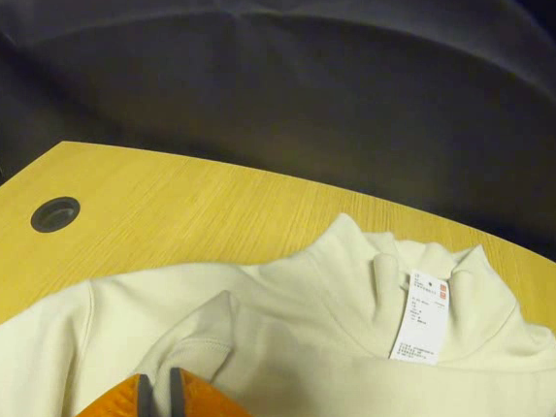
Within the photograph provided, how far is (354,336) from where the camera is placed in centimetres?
17.5

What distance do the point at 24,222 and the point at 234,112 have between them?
0.253 metres

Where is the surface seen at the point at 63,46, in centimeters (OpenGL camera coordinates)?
(-23.6, 25.0, -27.4)

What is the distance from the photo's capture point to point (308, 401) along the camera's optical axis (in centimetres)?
13.5

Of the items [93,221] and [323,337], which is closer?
[323,337]

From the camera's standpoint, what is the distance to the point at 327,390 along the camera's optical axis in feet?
0.468

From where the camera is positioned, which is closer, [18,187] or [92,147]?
[18,187]

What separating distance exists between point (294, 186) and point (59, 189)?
255mm

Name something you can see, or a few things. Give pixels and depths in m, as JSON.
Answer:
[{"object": "wooden table", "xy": [168, 208], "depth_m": 0.267}, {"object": "cream long-sleeved garment", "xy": [313, 381], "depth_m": 0.145}]

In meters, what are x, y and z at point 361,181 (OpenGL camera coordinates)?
(0.088, 0.032, -0.314)

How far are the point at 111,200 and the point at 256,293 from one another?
0.185m

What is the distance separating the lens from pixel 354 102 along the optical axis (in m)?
0.265

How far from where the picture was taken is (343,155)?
303mm

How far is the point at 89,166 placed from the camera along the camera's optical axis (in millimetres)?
321

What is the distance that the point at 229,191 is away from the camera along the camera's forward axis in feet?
0.966

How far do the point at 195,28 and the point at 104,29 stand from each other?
114 mm

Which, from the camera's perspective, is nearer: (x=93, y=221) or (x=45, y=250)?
(x=45, y=250)

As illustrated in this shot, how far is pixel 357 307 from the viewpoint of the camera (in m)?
0.193
